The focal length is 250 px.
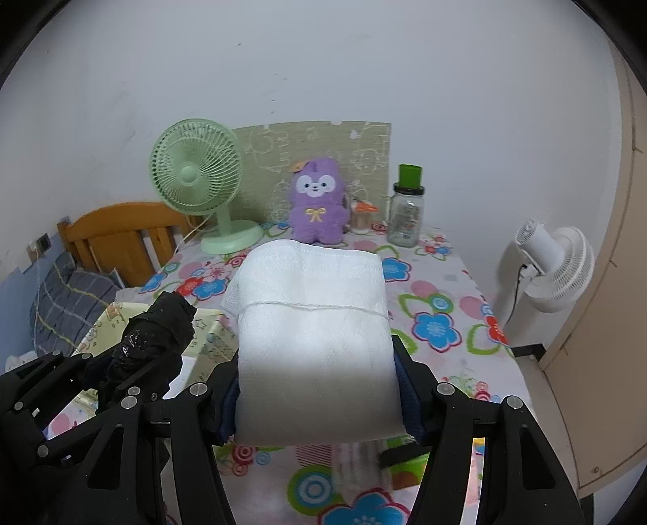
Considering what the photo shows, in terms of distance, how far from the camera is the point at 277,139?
0.573m

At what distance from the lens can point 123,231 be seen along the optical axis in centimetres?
71.1

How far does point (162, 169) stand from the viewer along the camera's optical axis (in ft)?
1.329

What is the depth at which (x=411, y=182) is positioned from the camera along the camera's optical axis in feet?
1.574

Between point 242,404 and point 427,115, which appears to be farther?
point 427,115

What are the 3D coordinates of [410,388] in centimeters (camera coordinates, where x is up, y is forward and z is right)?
(-3.9, 7.7, 3.1)

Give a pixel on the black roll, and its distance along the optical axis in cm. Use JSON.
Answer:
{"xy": [158, 335], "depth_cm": 12.6}

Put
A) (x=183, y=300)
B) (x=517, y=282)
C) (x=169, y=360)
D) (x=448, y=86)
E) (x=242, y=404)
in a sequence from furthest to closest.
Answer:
(x=517, y=282)
(x=448, y=86)
(x=183, y=300)
(x=169, y=360)
(x=242, y=404)

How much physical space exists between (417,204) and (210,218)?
1.952 ft

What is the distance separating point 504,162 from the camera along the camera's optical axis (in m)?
0.524

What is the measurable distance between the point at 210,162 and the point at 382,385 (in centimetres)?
48.0

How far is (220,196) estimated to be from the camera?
1.537 feet

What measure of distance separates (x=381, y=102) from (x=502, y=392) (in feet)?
2.124

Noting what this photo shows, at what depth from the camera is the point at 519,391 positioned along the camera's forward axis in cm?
23.1

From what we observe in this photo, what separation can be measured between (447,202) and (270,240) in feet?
1.641

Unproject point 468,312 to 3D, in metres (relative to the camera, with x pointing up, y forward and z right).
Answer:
(-0.060, 0.368, 0.249)

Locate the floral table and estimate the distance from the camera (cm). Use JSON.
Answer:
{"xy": [437, 299], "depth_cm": 40.2}

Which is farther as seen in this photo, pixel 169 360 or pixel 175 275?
pixel 175 275

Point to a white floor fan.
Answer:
[554, 271]

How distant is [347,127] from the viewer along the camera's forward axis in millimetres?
545
